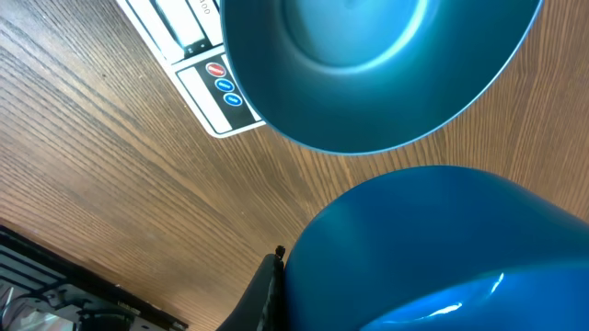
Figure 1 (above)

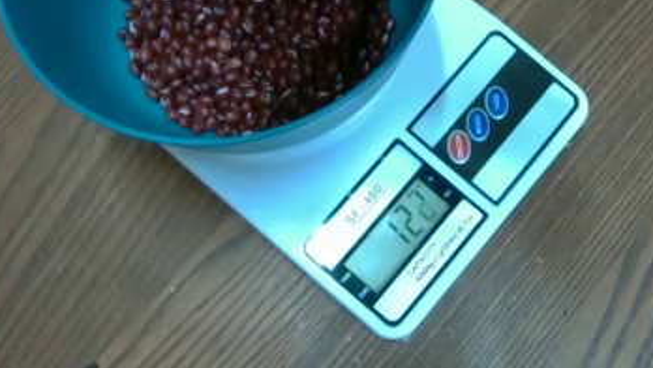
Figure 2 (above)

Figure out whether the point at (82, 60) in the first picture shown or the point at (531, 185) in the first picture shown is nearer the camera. the point at (82, 60) in the first picture shown
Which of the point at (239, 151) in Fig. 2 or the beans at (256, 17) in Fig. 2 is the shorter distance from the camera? the point at (239, 151) in Fig. 2
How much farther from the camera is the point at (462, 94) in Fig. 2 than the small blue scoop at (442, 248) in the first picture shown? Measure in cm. 22.8 cm
